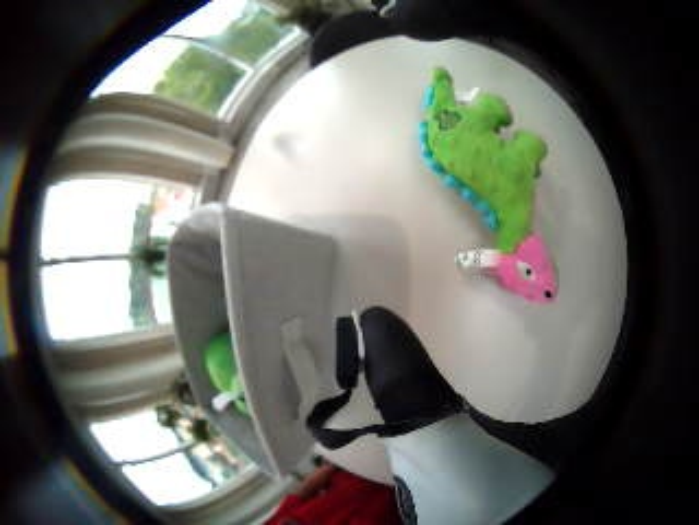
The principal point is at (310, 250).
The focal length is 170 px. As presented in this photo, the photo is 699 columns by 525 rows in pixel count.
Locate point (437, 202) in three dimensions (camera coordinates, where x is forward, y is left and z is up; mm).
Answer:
(169, -153, 59)

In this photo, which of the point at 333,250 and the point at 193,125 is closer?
the point at 333,250

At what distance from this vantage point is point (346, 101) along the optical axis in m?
0.225

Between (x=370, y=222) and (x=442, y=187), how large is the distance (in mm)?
103

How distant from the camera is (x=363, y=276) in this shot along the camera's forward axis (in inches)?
8.75

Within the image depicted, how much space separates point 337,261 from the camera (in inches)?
9.46

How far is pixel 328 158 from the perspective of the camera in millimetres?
245

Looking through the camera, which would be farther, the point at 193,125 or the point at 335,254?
the point at 193,125

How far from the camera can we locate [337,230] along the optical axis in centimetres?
24.2

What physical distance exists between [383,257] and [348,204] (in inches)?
3.42

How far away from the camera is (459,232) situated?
155 millimetres

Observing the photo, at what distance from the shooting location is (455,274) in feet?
0.520

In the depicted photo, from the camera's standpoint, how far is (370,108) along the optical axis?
20.6 cm

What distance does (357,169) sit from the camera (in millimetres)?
222

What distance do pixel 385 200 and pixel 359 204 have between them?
0.036 m

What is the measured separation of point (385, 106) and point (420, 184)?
14.1cm

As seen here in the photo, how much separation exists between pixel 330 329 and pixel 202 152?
208.6cm

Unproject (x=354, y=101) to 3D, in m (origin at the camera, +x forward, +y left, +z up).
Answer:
(0.218, -0.074, 0.250)

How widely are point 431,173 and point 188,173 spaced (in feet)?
8.088

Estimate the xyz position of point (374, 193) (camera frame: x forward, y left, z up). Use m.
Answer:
(0.211, -0.086, 0.077)
